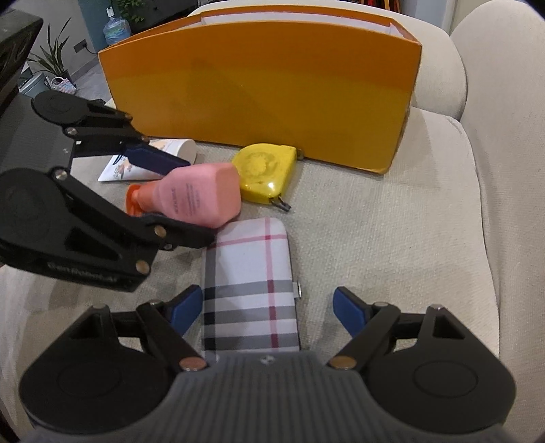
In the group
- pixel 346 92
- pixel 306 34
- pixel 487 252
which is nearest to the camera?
pixel 306 34

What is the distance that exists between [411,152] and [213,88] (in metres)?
0.20

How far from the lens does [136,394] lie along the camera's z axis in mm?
41

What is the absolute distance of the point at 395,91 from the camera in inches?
5.33

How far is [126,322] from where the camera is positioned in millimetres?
80

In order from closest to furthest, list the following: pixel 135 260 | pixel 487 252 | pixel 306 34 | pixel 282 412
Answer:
pixel 282 412, pixel 135 260, pixel 306 34, pixel 487 252

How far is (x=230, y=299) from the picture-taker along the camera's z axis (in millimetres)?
143

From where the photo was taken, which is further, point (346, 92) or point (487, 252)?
point (487, 252)

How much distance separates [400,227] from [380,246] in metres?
0.03

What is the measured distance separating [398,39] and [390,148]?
85 mm

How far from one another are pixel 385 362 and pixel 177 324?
0.263 feet

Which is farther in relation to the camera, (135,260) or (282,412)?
(135,260)

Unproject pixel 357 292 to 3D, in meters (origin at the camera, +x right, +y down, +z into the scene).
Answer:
(0.057, 0.041, 0.157)

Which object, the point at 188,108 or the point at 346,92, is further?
the point at 188,108

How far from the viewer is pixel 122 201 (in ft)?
0.69

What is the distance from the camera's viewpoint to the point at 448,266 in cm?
16.2

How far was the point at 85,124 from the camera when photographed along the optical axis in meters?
0.12

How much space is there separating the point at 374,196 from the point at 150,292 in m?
0.19

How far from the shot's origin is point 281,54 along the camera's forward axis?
14.2 centimetres

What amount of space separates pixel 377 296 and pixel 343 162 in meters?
0.11

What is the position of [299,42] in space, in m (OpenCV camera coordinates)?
(0.019, -0.119, 0.131)

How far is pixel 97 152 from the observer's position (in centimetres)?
13.2

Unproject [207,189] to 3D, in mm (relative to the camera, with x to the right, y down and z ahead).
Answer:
(-37, -24, 150)
